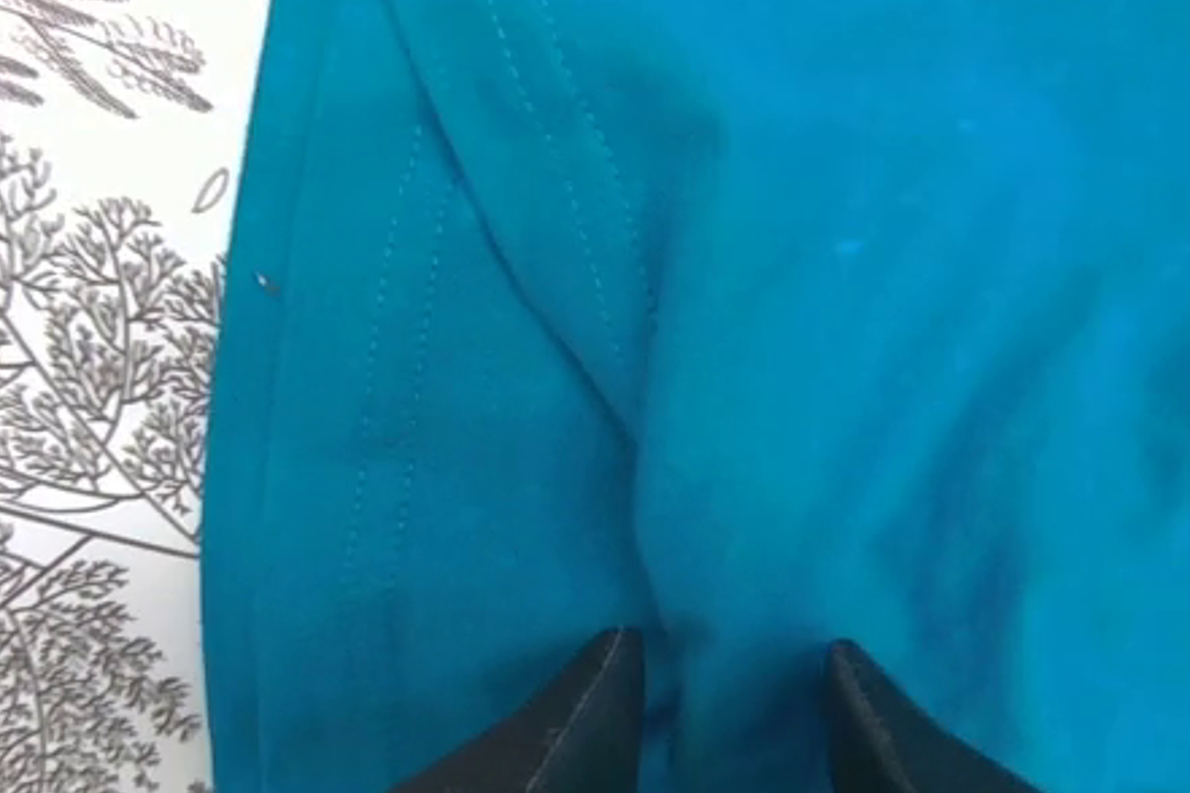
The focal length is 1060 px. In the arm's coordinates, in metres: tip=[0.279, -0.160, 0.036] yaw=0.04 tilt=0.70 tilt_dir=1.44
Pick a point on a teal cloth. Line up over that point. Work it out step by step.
Teal cloth: pixel (1064, 292)
Going straight down, the gripper lands at: (724, 660)
Offset right in the image ≈ 0.048 m
Offset up in the image ≈ 0.051 m
Image right, in the arm's axes = (cos(yaw), sin(yaw)) = (cos(0.04), sin(0.04)) = (0.999, 0.040)
Image up, in the arm's axes = (-sin(yaw), cos(yaw)) = (-0.040, 0.999)
Move = offset right * image right + offset up * image up = 0.048 * (0.999, 0.040) + 0.051 * (-0.040, 0.999) = (0.046, 0.053) m
New position = tip + move = (0.279, -0.160) + (0.046, 0.053) = (0.325, -0.107) m
Distance to move = sqrt(0.046^2 + 0.053^2) = 0.070 m
Lined up before moving (within 0.02 m)? 0.070 >= 0.02, so no
